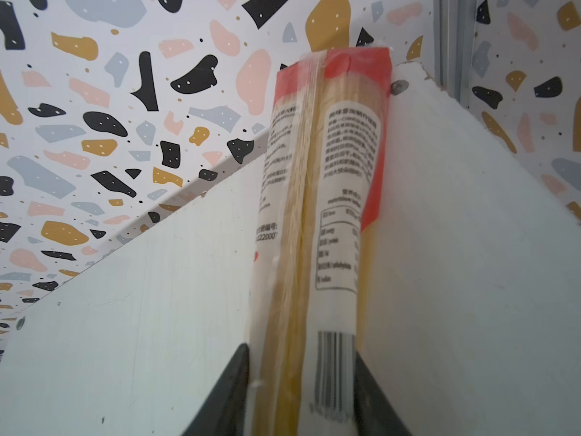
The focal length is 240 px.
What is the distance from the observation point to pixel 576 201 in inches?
10.20

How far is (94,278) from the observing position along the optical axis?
25.6 cm

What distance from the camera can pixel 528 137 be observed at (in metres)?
0.27

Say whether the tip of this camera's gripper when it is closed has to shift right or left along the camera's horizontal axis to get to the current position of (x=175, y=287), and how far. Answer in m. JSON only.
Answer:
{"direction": "left", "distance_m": 0.092}

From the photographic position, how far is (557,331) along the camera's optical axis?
0.276 ft

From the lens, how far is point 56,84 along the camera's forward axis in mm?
259

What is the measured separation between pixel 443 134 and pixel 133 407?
0.819 ft

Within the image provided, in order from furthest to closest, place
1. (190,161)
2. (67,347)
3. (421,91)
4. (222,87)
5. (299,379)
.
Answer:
(190,161), (222,87), (67,347), (421,91), (299,379)

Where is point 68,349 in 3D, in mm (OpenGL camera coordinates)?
(-204, -113, -229)

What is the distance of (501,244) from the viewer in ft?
0.33

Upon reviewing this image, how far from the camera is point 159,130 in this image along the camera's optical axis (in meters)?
0.32

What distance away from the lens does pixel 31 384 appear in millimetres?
236

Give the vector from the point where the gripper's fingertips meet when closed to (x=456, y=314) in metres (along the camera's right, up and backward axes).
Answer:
(0.066, 0.013, -0.004)

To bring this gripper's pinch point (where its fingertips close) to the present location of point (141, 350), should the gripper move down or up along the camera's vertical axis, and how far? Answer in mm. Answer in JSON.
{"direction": "down", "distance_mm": 41}

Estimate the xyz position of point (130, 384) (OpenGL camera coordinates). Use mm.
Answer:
(-112, -109, -175)

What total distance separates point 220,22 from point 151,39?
7.0 centimetres

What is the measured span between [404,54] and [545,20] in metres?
0.13

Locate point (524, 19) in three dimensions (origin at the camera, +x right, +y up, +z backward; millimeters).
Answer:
(210, 166, -214)

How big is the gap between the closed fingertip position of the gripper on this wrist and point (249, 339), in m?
0.02

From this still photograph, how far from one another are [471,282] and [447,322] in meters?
0.02

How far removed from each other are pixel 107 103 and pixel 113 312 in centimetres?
21.5

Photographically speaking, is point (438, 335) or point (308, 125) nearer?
point (438, 335)

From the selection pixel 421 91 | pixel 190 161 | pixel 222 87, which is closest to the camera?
pixel 421 91

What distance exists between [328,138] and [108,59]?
26.3 centimetres

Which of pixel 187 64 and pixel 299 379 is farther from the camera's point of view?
pixel 187 64

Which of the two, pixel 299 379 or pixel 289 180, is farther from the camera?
pixel 289 180

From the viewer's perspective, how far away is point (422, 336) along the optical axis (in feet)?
0.33
